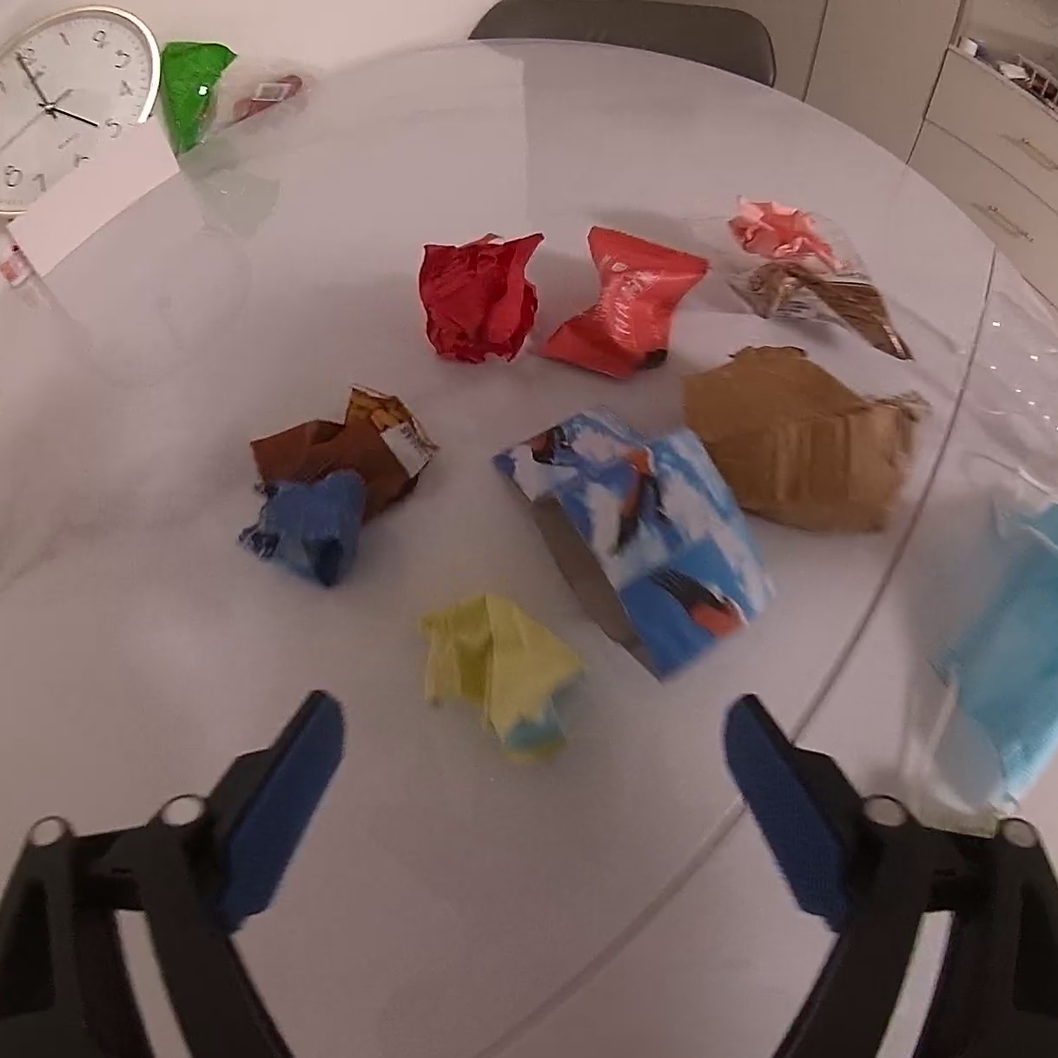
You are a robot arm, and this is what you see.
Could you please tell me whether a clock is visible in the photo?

Yes, there is.

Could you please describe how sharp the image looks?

The image is somewhat soft and grainy, with some blur in places.

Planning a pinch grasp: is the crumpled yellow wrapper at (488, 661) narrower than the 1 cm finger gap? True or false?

False.

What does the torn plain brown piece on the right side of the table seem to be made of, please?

Cardboard or thick brown paper

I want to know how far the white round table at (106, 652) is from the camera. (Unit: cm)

I'd say 17.0 cm.

